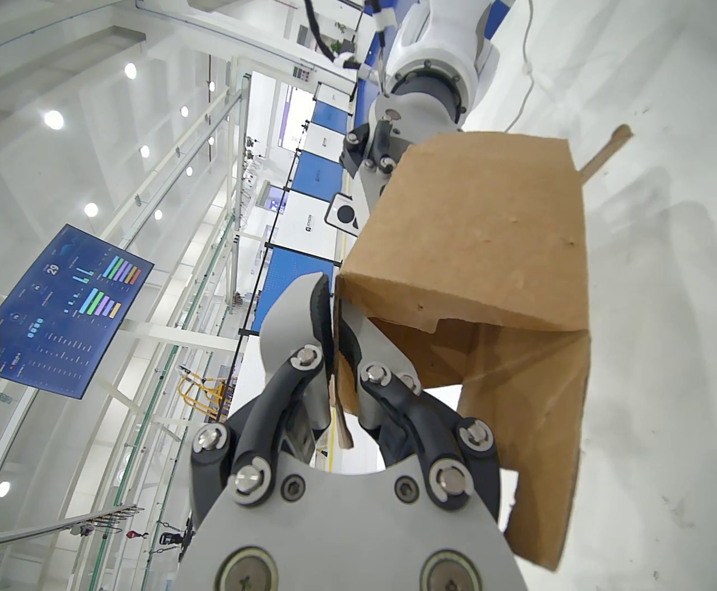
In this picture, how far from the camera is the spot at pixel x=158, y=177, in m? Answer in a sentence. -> The camera is 4.85 metres from the spot at pixel x=158, y=177.
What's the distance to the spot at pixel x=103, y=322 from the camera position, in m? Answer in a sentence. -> I'd say 2.59 metres.
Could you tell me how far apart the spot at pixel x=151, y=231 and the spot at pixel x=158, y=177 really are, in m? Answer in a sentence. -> That's roughly 1.04 metres.
